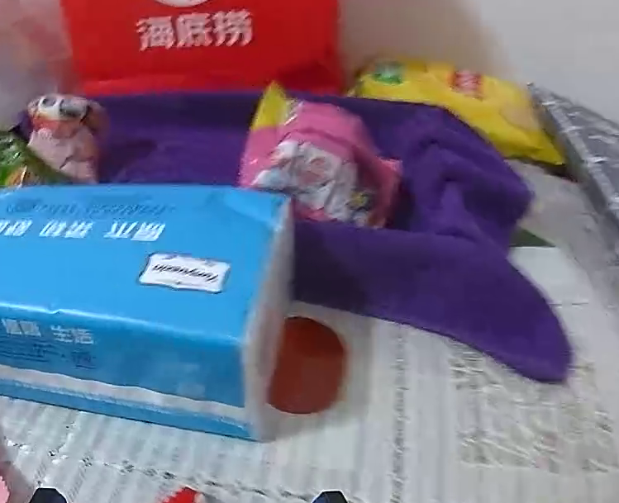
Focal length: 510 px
Say the depth of the blue tissue pack located at (97, 313). (Unit: centimeters)
=> approximately 14.2 cm
please estimate depth for pixel (514, 251)
(Unit: centimeters)
=> approximately 27.9 cm
What distance is pixel (330, 161) from the camera at, in centimeters?
=> approximately 23.8 cm
Is pixel (60, 98) less than 60 cm from the camera?
=> yes
How far is pixel (367, 451) from me, looking through this camera, in centimeters?
=> approximately 16.9 cm
Distance from pixel (514, 251) to the blue tissue pack located at (97, 313), in centimeters?
=> approximately 22.9 cm
